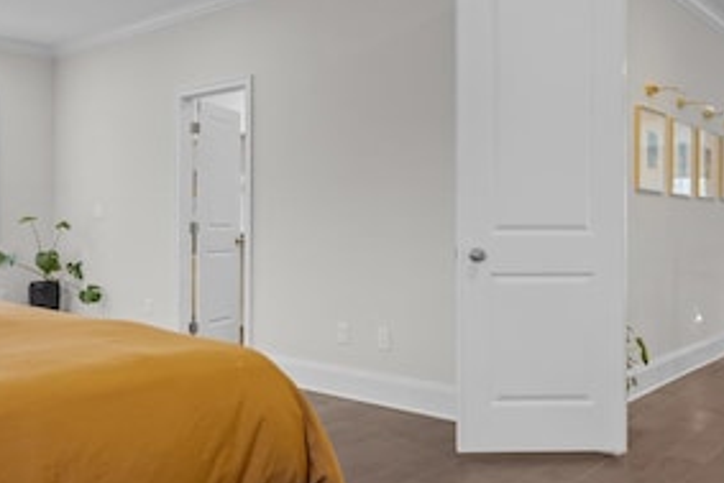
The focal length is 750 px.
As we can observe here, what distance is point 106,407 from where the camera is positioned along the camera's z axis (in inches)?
61.6

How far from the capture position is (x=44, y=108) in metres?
6.11

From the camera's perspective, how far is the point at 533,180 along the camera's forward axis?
3.52m

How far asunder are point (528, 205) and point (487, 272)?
356mm

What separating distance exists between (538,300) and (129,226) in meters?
3.35

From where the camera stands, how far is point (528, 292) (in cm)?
354

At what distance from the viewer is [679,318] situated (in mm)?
5277

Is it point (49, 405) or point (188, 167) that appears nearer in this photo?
point (49, 405)

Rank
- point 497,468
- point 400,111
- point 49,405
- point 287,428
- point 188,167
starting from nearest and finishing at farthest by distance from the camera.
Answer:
point 49,405
point 287,428
point 497,468
point 400,111
point 188,167

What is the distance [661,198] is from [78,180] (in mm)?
4369

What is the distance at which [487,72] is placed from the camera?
137 inches

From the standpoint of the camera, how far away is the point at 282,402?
1.95 m

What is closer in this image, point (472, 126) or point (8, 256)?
point (472, 126)

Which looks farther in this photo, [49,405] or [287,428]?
[287,428]

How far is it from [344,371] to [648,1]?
9.50 feet

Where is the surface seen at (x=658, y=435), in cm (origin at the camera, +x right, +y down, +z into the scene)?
(139, 93, 389)

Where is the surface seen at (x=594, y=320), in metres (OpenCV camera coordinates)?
(1.02, 0.35, 3.55)

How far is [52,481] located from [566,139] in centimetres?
276

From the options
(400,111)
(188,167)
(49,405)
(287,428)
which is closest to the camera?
(49,405)

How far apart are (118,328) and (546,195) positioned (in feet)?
6.86

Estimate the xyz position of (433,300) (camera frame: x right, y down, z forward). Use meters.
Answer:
(0.36, 0.31, 4.13)

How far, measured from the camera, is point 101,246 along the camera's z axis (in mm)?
5821

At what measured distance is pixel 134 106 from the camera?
18.2ft
